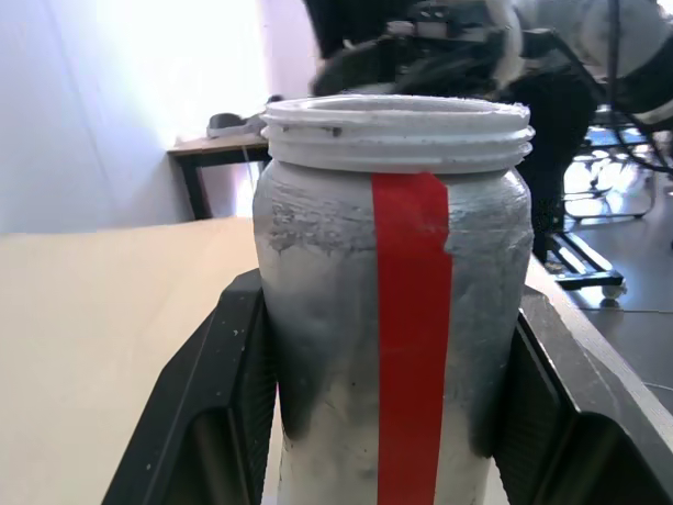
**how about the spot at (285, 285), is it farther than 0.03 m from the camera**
Yep

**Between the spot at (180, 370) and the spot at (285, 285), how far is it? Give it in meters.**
My estimate is 0.020 m.

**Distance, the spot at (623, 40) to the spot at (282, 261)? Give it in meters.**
Estimated: 0.334 m.

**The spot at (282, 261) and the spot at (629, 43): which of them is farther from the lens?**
I think the spot at (629, 43).

